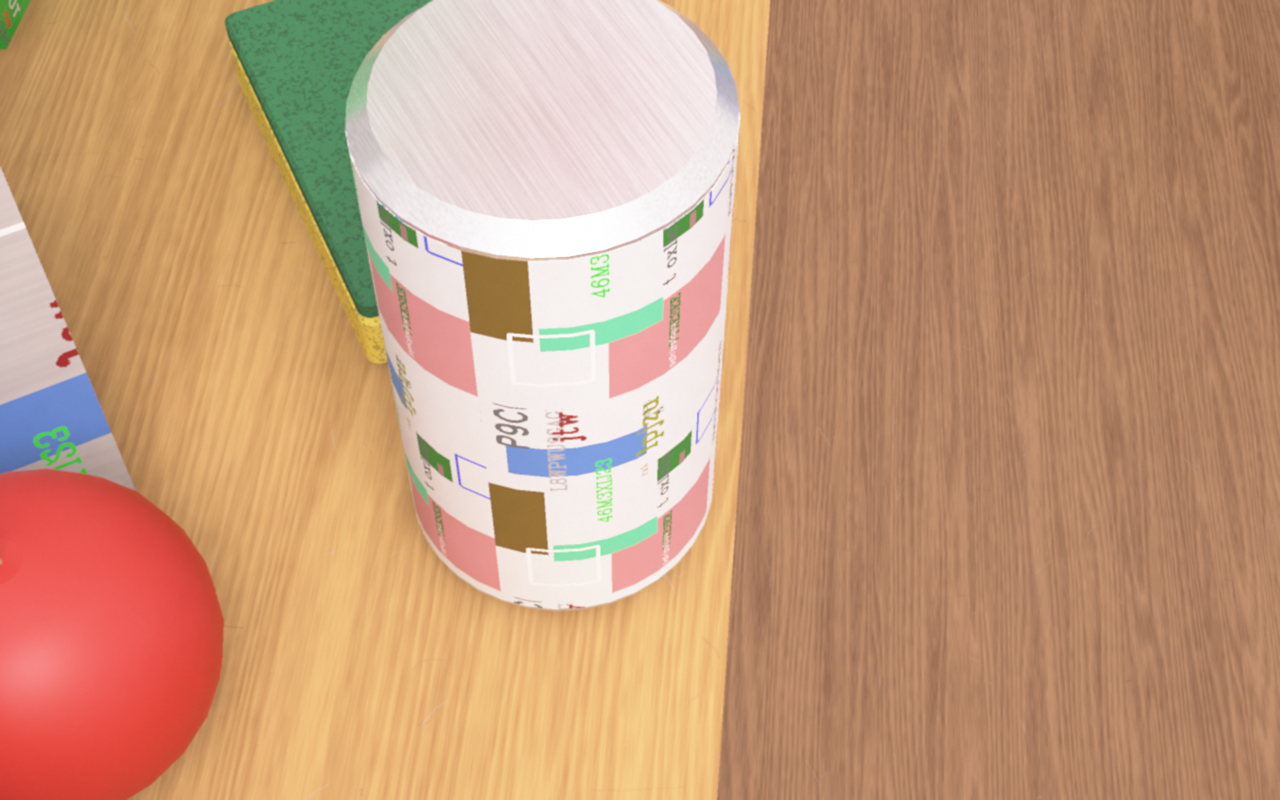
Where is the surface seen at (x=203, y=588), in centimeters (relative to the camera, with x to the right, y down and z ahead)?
(-8.2, 3.5, 33.0)

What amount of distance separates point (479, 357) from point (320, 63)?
163 millimetres

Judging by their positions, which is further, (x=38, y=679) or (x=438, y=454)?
(x=438, y=454)

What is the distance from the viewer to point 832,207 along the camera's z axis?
1589mm

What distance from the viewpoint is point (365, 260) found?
0.398m

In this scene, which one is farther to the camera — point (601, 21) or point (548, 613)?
point (548, 613)

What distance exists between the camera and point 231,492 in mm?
390

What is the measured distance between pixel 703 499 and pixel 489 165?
112mm

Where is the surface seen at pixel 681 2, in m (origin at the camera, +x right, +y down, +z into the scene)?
(0.011, -0.109, 0.484)

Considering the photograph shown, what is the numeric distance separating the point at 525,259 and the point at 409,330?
3.9 centimetres

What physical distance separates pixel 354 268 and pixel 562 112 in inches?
4.75

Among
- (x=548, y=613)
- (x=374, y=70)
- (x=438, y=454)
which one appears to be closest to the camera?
(x=374, y=70)

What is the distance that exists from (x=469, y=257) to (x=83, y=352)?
16.9cm

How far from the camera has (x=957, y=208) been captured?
1.589 meters

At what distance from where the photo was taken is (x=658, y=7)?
304 mm

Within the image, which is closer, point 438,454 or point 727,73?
point 727,73

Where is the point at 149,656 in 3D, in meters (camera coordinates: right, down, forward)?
(-0.087, 0.046, 0.313)

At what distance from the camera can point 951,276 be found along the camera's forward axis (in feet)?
5.061

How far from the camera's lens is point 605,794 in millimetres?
349

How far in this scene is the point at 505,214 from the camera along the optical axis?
276 millimetres

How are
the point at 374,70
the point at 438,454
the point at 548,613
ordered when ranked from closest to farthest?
the point at 374,70, the point at 438,454, the point at 548,613

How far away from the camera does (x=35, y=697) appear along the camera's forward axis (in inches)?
11.90

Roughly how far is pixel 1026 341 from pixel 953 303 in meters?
0.071
